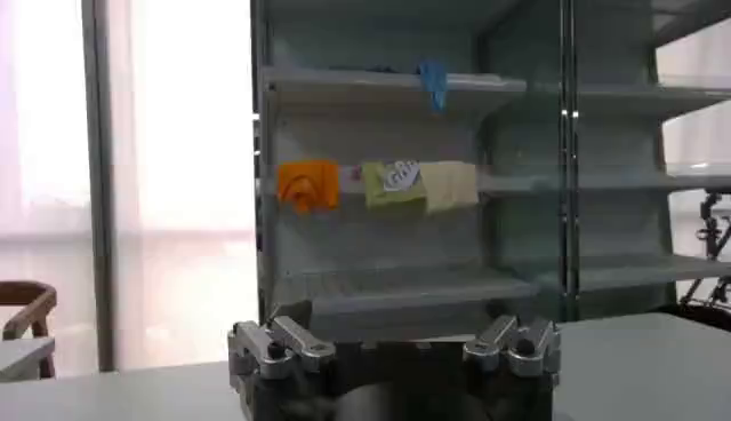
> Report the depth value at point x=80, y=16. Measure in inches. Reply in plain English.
Point x=80, y=16 lies at roughly 62.0 in from the camera.
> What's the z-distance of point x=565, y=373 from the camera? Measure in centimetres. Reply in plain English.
Point x=565, y=373 is at a depth of 52.5 cm.
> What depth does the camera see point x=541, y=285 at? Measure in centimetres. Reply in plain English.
Seen from the camera, point x=541, y=285 lies at a depth of 130.6 cm.
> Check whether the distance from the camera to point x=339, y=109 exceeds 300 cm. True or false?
False.
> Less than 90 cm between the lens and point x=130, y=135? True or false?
False.
